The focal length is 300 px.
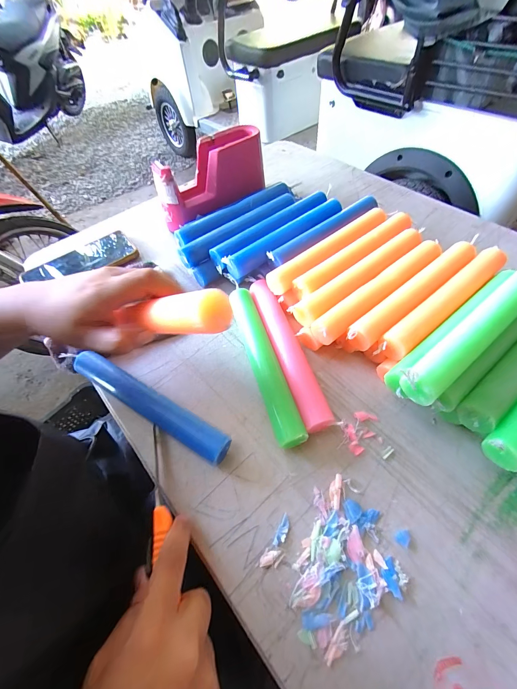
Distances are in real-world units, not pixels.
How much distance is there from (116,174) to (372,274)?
7.961 ft

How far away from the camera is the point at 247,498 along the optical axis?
0.261 meters

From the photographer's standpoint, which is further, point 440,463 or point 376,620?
point 440,463

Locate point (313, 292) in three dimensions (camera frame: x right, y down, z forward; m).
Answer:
(0.061, -0.058, 0.331)

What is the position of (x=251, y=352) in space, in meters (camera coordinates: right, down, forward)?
(-0.008, 0.009, 0.342)

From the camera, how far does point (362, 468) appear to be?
267 mm

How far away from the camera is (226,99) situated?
193.5 cm

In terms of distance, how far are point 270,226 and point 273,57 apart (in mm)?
1542

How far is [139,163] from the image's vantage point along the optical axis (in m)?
2.185

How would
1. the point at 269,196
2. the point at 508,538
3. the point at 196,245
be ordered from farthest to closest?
the point at 269,196 > the point at 196,245 > the point at 508,538

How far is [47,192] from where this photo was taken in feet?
6.689

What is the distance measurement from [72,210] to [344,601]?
2.361m

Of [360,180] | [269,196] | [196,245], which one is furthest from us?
[360,180]

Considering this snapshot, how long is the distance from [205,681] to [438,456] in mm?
236

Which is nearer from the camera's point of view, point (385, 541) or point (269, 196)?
point (385, 541)

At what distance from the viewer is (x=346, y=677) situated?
0.646 feet

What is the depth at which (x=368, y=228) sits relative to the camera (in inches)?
15.36

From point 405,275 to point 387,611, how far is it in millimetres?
309

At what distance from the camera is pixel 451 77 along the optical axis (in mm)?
917

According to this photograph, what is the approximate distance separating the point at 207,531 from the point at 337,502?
11.1 centimetres

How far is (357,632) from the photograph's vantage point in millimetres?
208

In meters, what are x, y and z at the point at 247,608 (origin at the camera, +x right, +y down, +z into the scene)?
(-0.008, 0.197, 0.222)

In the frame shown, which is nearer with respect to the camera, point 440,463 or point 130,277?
point 130,277
